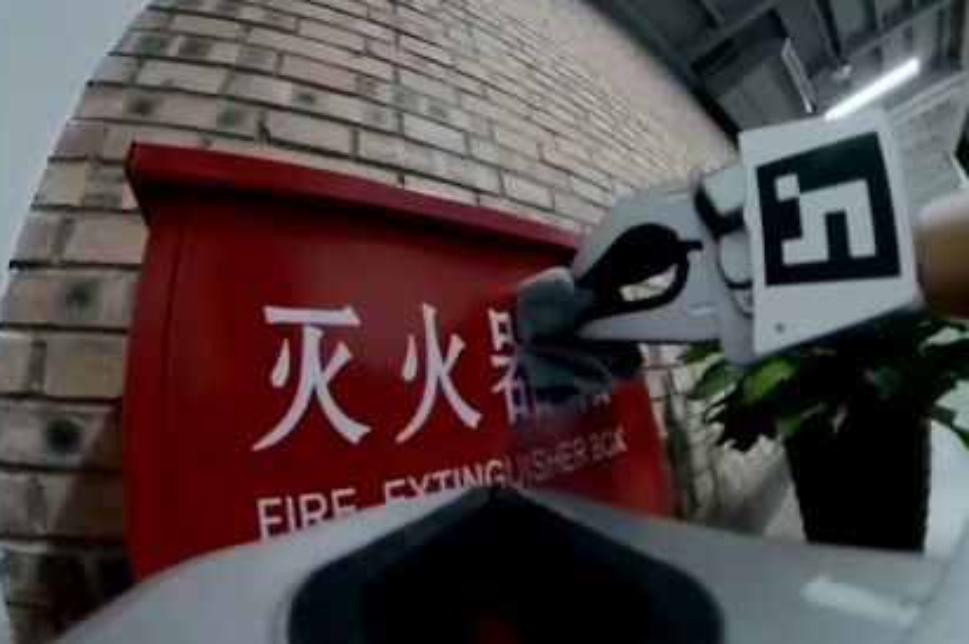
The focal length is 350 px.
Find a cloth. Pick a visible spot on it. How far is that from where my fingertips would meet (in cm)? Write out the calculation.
Where the fingertips would meet: pixel (500, 476), depth ≈ 11.0 cm
Cloth: pixel (563, 367), depth ≈ 20.9 cm
Forward = object depth − fingertip depth = 20.9 − 11.0 = 9.9 cm
Right of the fingertips ≈ 4.4 cm
Down from the fingertips ≈ -2.1 cm
Straight-line distance = √(forward² + right² + down²) = √(9.9² + 4.4² + (-2.1)²) = 11.0 cm
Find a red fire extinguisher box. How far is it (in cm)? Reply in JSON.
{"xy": [323, 363], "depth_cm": 14.6}
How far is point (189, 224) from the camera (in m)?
0.130
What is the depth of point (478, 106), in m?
0.604
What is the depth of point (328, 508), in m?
0.127
